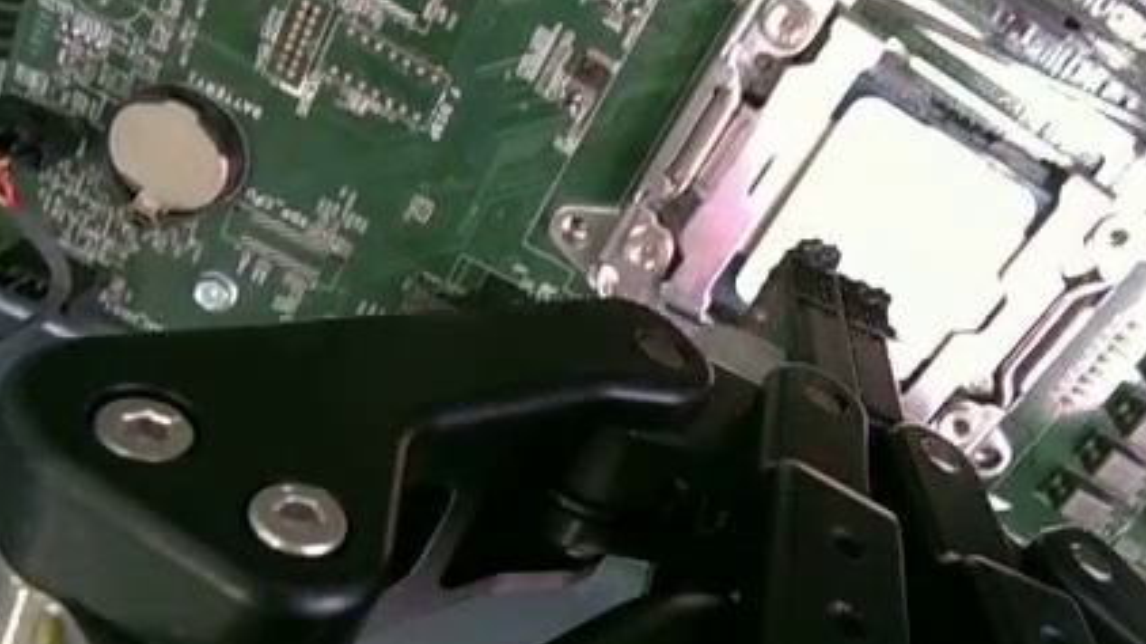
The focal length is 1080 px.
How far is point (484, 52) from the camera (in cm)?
18.0
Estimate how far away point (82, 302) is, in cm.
20.2
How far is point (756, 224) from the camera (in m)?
0.19
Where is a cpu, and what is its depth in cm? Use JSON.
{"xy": [886, 202], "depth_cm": 18.4}
